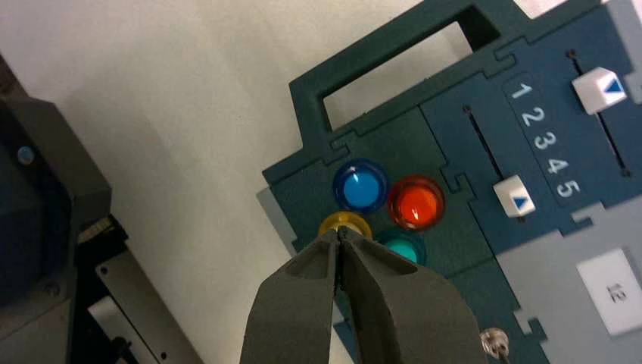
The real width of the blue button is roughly 3.2 centimeters.
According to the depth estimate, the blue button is 18.8 centimeters from the camera.
